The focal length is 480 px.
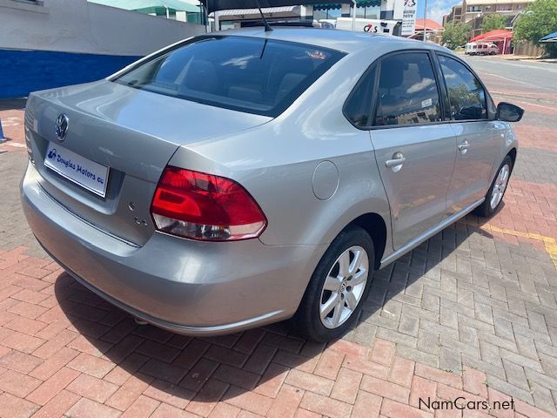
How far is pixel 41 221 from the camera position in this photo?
100.0 inches

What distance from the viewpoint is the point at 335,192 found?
2.38 meters

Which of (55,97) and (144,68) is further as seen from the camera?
(144,68)

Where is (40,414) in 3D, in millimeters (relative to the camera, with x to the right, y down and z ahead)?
(-1078, 932, 2156)

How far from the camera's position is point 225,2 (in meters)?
10.1

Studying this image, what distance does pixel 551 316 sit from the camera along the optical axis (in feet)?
11.0

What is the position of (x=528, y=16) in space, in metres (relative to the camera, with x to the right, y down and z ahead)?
(36.48, -27.98, 69.44)

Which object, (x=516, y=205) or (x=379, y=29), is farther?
(x=379, y=29)

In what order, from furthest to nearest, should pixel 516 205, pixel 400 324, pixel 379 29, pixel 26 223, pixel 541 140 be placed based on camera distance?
1. pixel 379 29
2. pixel 541 140
3. pixel 516 205
4. pixel 26 223
5. pixel 400 324

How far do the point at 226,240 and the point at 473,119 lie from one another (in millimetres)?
2780

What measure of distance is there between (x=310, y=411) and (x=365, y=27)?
64.7ft

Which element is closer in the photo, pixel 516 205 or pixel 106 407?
pixel 106 407

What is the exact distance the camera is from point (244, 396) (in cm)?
235

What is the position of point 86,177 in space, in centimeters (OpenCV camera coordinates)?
(-93, -15, 231)

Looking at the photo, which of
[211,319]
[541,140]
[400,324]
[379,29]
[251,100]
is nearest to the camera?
[211,319]

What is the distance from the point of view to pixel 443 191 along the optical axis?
351 centimetres

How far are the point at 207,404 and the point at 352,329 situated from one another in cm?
106

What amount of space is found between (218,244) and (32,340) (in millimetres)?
1400

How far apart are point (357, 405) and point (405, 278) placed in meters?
1.49

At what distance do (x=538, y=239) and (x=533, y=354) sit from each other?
209cm

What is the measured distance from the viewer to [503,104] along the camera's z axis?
172 inches

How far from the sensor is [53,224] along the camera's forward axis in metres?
2.44

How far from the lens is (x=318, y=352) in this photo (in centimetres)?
272
